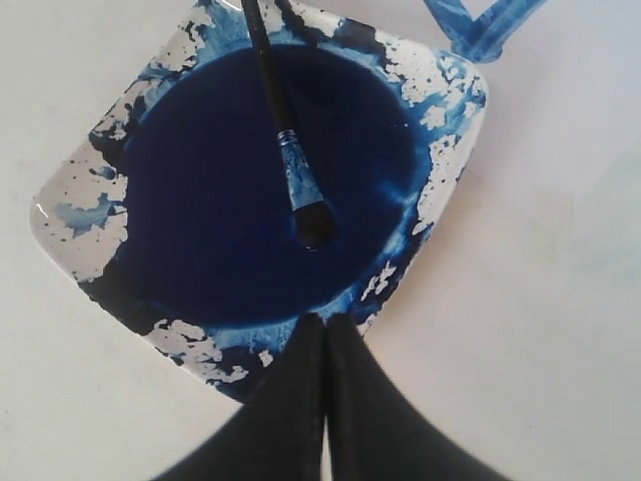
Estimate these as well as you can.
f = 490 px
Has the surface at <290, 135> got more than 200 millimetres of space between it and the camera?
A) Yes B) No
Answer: A) Yes
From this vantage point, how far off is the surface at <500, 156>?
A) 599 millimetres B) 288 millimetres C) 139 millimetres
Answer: B) 288 millimetres
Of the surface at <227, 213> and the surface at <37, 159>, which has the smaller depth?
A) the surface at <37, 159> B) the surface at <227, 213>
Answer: B) the surface at <227, 213>
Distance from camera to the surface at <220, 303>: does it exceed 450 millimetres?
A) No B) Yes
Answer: A) No
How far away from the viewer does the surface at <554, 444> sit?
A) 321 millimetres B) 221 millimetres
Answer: B) 221 millimetres
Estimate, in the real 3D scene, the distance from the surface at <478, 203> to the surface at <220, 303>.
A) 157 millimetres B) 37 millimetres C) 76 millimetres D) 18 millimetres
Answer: A) 157 millimetres
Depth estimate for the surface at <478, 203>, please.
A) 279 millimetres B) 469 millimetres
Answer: A) 279 millimetres
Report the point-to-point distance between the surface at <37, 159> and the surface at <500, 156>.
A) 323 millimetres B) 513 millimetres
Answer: A) 323 millimetres
